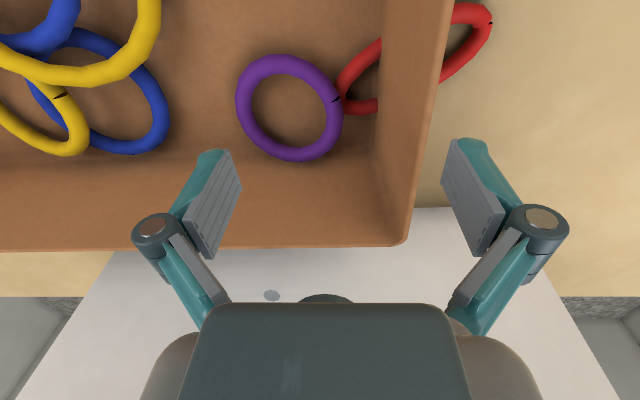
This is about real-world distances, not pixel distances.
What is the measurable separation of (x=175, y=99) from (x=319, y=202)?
0.174 metres

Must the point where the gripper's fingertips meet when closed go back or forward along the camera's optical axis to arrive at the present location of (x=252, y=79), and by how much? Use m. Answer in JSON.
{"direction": "forward", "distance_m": 0.113}

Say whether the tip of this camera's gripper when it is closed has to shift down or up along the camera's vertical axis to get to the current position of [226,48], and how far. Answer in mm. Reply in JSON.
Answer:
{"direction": "up", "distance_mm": 114}

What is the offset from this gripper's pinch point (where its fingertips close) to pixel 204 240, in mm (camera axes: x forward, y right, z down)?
(-27, -51, 32)

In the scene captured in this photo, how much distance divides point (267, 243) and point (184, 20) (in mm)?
194

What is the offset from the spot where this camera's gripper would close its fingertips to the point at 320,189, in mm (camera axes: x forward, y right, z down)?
(140, -8, 6)

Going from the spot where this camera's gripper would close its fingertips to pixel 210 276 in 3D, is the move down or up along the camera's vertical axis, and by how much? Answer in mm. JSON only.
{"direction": "down", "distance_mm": 38}

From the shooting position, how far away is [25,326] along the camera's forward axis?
219.6 cm

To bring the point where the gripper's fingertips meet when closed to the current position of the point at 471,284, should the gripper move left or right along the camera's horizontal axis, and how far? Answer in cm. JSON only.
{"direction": "right", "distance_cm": 3.1}

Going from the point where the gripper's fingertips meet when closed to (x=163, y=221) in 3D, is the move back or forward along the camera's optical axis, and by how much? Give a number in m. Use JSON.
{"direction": "back", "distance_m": 0.038}

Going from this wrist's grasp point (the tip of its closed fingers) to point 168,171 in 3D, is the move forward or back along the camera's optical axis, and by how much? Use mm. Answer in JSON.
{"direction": "forward", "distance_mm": 177}

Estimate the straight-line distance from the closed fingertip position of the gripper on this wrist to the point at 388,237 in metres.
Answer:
0.119

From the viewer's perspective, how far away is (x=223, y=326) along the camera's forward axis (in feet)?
0.116

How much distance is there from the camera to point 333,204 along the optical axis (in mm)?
262

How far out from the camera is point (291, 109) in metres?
0.285

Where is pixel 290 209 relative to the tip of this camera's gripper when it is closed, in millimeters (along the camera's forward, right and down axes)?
(127, -35, 25)

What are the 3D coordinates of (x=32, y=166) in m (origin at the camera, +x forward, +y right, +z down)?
(0.340, -0.337, -0.039)

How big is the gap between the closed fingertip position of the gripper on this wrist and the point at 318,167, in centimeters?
16.2

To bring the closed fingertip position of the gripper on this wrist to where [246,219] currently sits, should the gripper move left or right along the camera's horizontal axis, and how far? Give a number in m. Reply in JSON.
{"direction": "left", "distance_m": 0.074}

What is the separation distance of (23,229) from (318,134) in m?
0.297
